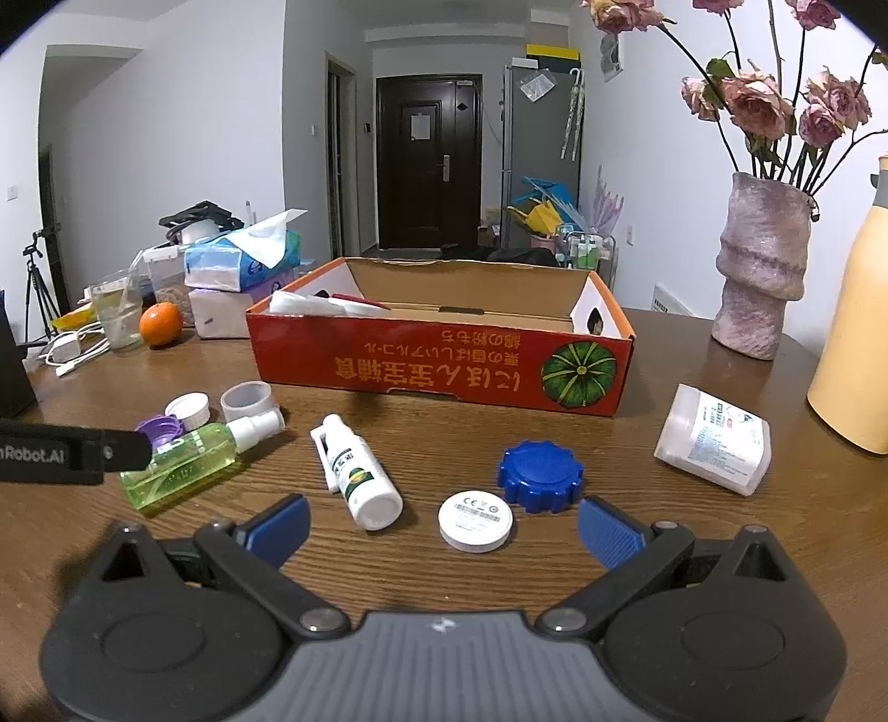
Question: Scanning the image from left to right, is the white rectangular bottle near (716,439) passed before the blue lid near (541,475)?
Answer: No

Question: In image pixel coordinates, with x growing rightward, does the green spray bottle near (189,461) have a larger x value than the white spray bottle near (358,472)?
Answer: No

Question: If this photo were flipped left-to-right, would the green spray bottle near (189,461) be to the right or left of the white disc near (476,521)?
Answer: Right

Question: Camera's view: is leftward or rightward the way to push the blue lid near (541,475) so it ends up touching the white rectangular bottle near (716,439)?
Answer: Rightward

